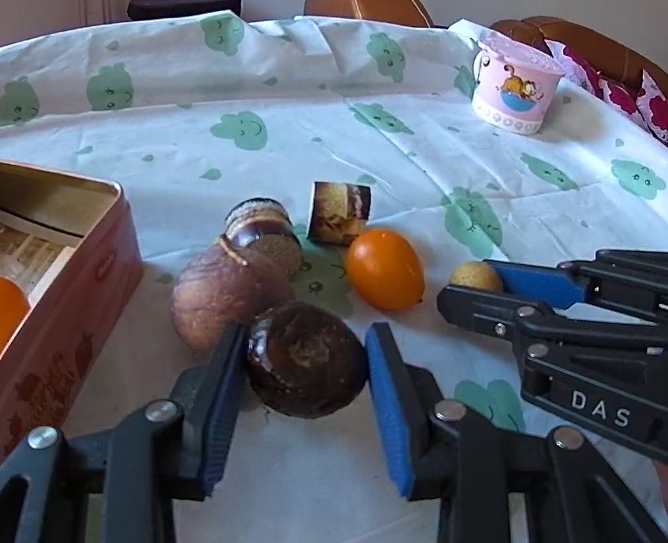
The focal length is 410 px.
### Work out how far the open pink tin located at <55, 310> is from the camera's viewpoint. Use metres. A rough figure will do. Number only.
0.12

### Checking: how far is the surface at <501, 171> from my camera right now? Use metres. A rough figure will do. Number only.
0.32

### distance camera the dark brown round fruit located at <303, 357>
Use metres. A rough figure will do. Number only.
0.11

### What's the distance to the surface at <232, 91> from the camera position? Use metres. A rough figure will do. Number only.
0.33

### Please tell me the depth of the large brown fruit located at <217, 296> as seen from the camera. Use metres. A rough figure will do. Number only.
0.13

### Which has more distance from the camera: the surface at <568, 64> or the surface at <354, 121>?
surface at <568, 64>

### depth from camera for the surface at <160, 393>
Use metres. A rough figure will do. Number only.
0.14

